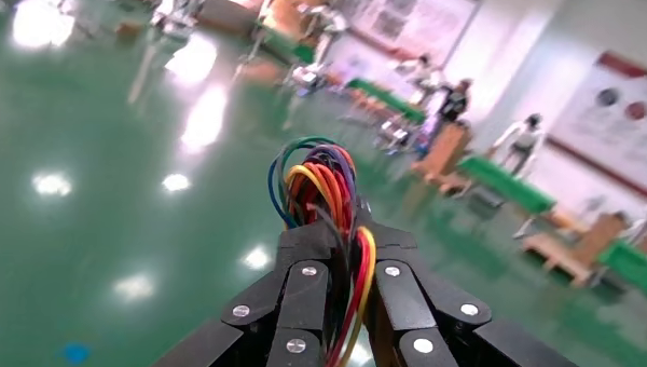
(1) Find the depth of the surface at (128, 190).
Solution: 2308 millimeters
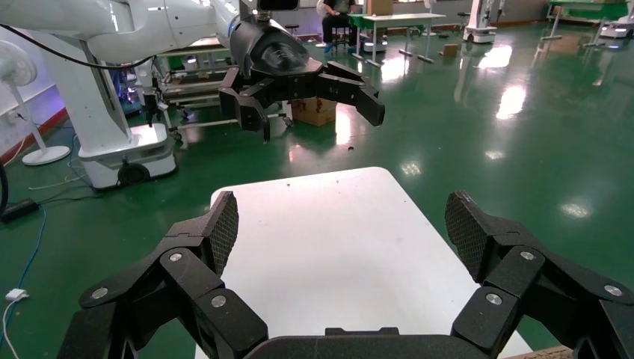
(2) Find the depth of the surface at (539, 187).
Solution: 1918 millimeters
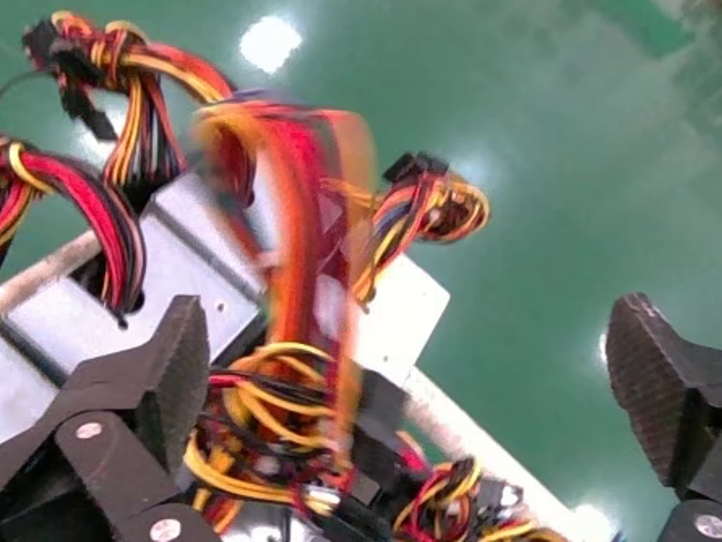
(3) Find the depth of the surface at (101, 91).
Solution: 348 millimeters
